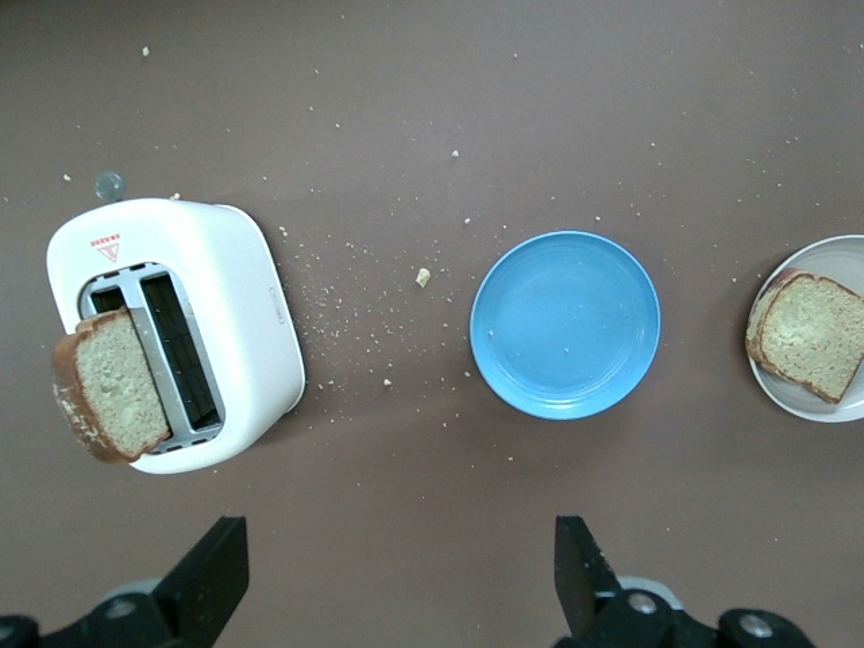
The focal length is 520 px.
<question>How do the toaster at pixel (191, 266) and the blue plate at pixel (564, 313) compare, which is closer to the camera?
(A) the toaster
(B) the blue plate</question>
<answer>(A)</answer>
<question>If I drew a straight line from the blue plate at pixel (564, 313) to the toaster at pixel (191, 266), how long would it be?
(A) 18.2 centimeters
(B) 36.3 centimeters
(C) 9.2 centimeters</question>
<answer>(B)</answer>
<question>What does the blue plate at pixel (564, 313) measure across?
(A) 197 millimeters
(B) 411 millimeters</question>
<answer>(A)</answer>
